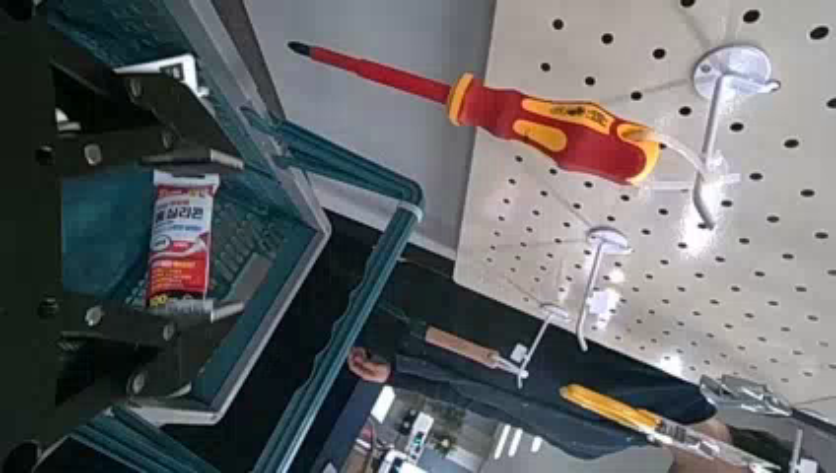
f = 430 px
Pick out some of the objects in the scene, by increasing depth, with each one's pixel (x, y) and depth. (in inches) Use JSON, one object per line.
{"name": "red yellow screwdriver", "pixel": [578, 136], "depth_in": 7.6}
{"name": "white pegboard hook", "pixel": [722, 75], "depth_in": 8.7}
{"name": "white pegboard", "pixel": [752, 296], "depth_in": 13.8}
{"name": "white pegboard hook", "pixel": [606, 239], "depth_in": 14.6}
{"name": "teal plastic basket", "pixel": [271, 213], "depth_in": 17.0}
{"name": "yellow utility knife", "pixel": [659, 428], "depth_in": 17.8}
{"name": "white pegboard hook", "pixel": [551, 312], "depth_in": 20.9}

